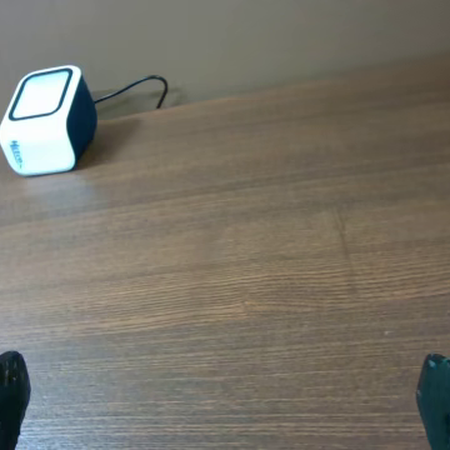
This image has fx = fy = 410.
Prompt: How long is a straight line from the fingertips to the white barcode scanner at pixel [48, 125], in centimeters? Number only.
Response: 43.5

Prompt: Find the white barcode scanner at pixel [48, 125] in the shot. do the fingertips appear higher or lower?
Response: lower

